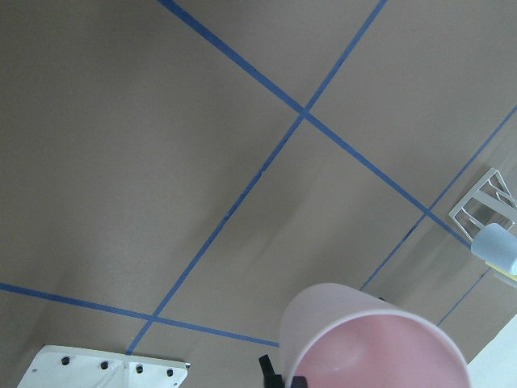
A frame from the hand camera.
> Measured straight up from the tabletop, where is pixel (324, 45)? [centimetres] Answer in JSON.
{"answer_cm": 0.0}
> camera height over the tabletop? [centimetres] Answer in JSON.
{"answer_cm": 44.1}
